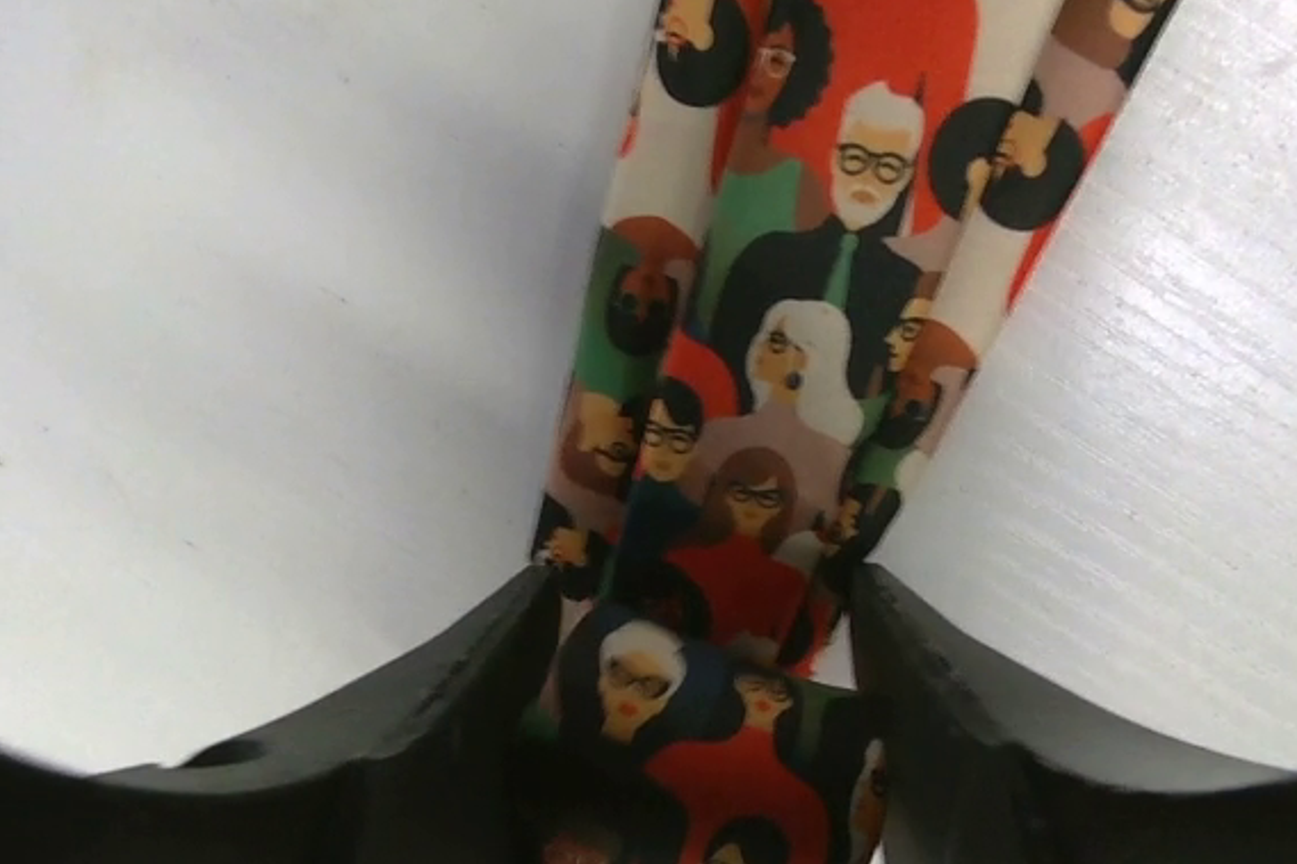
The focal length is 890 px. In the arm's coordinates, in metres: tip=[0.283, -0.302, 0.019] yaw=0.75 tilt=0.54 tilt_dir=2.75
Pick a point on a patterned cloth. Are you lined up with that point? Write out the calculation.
Patterned cloth: at (874, 112)
Where the gripper would land: (701, 584)
Offset right in the picture ≈ 0.024 m
Offset up in the picture ≈ 0.073 m
Picture right, in the arm's axes = (cos(yaw), sin(yaw)) = (cos(0.75), sin(0.75)) = (0.732, 0.682)
Picture up, in the arm's axes = (-sin(yaw), cos(yaw)) = (-0.682, 0.732)
Move = offset right × picture right + offset up × picture up = 0.024 × (0.732, 0.682) + 0.073 × (-0.682, 0.732) = (-0.032, 0.070) m
Target = tip + move = (0.283, -0.302) + (-0.032, 0.070) = (0.251, -0.232) m
Distance to move = √((-0.032)² + 0.070²) = 0.077 m
Lined up (within 0.02 m)? 0.077 ≥ 0.02, so no
